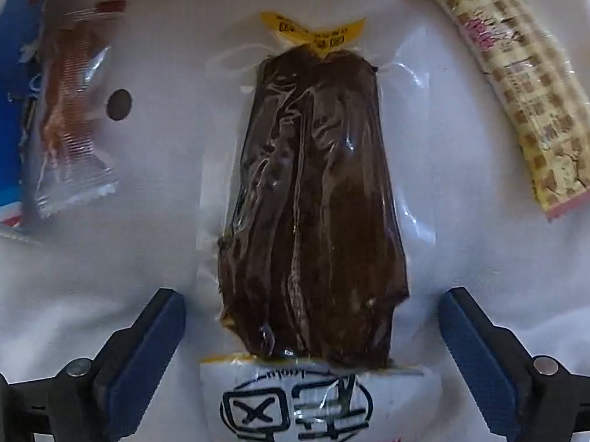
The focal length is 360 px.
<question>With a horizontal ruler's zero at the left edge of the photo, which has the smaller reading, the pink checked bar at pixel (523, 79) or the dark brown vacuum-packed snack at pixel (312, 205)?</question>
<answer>the dark brown vacuum-packed snack</answer>
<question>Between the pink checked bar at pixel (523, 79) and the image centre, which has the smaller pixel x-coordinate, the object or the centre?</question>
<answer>the centre</answer>
